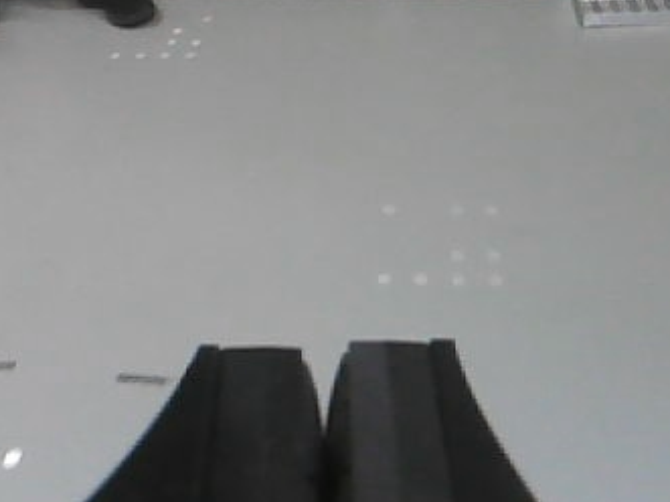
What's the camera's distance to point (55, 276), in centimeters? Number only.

151.7

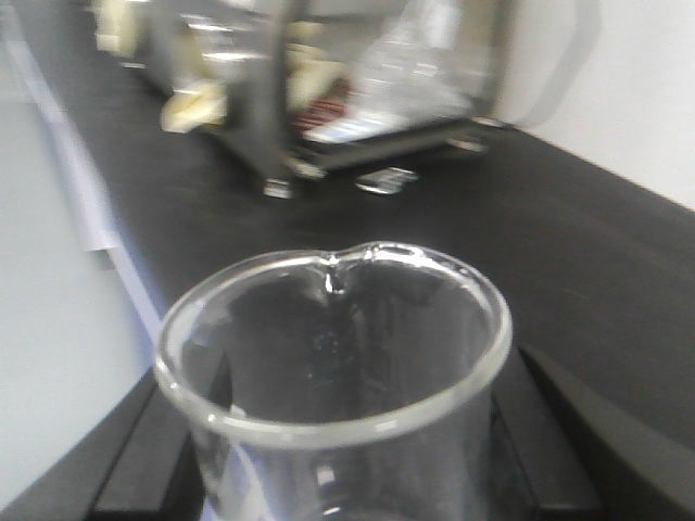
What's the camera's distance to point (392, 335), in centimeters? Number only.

12.4

